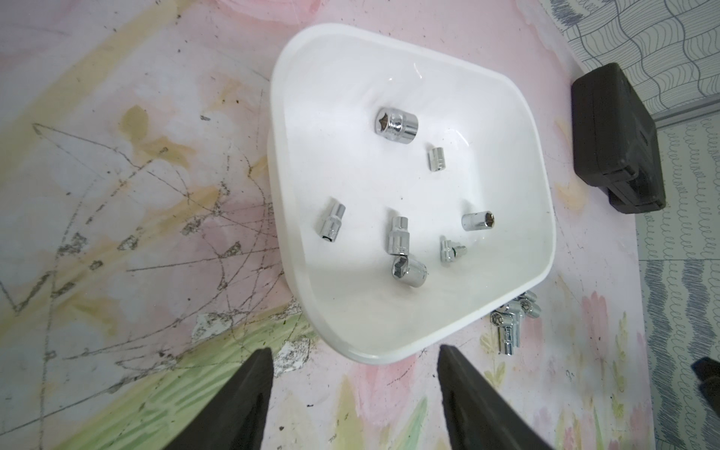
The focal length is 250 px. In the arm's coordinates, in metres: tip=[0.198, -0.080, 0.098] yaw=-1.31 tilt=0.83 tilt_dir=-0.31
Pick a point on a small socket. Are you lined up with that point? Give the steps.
Small socket: at (478, 221)
Where the gripper would land if lowered vertically: (337, 352)
Gap right in the picture ≈ 0.179 m
Gap up in the picture ≈ 0.080 m
Picture right, in the arm's axes = (cos(yaw), sin(yaw)) = (cos(-1.31), sin(-1.31)) = (0.258, -0.966)
Picture up, in the arm's axes = (-sin(yaw), cos(yaw)) = (0.966, 0.258)
Move = gap right · picture right + gap up · picture up = 0.179 · (0.258, -0.966) + 0.080 · (0.966, 0.258) = (0.123, -0.152) m
Goal = tip + move = (0.198, -0.080) + (0.123, -0.152) = (0.321, -0.232) m
Length of the move = √(0.123² + (-0.152)²) = 0.196 m
Lined up (within 0.02 m)? 0.196 ≥ 0.02, so no
